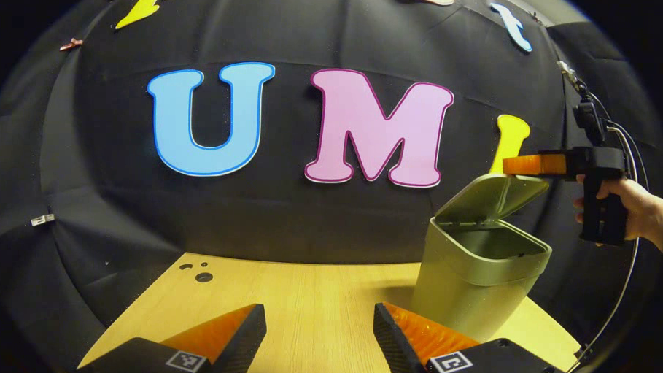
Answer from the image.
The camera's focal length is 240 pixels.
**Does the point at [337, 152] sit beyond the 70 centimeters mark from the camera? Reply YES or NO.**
NO

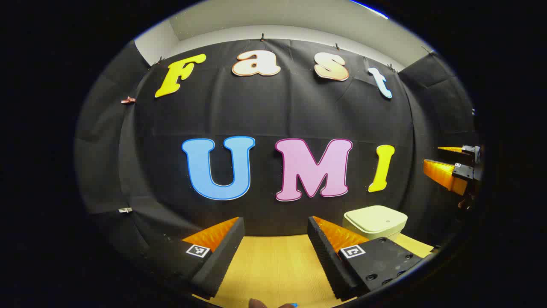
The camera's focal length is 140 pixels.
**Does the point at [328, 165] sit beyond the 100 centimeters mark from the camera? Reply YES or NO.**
NO

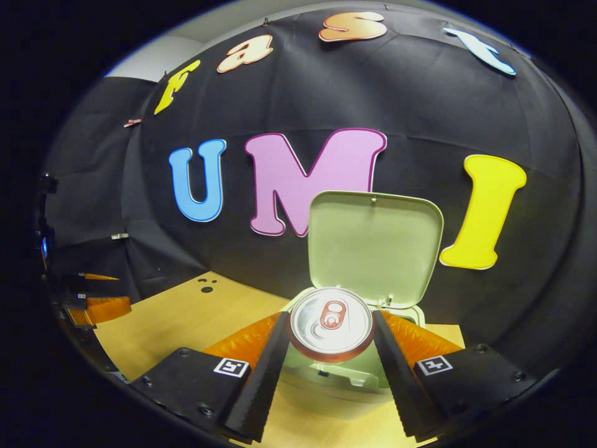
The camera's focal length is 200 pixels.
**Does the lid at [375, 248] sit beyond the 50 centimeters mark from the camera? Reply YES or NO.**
NO

